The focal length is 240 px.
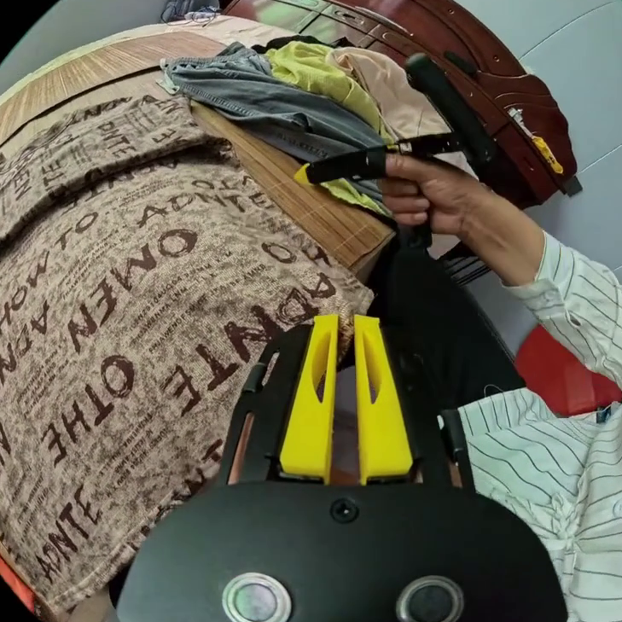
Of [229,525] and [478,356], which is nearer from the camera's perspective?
[229,525]

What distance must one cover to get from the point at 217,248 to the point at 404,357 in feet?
0.670

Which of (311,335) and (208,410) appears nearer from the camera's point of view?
(311,335)

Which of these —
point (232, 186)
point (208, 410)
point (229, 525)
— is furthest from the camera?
point (232, 186)

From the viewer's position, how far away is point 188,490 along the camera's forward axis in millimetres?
137

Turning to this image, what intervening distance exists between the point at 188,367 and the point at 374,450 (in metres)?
0.161

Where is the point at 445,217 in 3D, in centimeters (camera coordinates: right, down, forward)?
(12.9, -9.5, 20.3)

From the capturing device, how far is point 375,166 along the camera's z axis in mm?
192

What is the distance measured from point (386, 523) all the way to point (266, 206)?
291 mm

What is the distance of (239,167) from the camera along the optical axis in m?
0.274

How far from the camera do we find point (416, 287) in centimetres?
32.0

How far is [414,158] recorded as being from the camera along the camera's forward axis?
0.586 feet

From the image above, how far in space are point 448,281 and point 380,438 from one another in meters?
0.329

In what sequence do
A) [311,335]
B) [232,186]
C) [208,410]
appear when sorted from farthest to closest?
[232,186], [208,410], [311,335]

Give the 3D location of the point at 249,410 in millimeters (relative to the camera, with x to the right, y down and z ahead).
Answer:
(-22, 34, 78)

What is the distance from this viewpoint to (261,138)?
0.326m

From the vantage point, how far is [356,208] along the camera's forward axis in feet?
1.049

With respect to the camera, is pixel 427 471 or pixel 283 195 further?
pixel 283 195

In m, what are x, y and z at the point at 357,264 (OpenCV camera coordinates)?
(0.053, -0.054, 0.276)

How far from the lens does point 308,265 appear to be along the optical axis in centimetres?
25.3

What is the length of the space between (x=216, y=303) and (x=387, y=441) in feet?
0.590

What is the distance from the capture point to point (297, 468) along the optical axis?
5.9 centimetres
